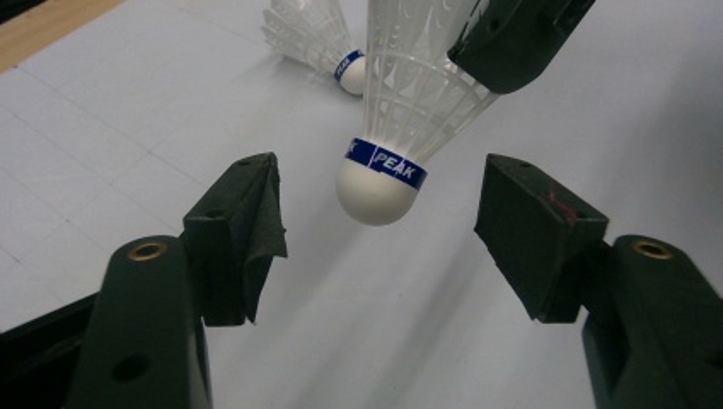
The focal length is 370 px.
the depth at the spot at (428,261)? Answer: 20.0 centimeters
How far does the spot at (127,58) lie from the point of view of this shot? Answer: 28.3 centimeters
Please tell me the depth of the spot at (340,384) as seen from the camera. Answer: 16.9 centimeters
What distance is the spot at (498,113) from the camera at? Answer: 25.5 centimeters
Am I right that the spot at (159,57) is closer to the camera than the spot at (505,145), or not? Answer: No
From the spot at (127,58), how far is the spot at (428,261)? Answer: 27.3 centimeters
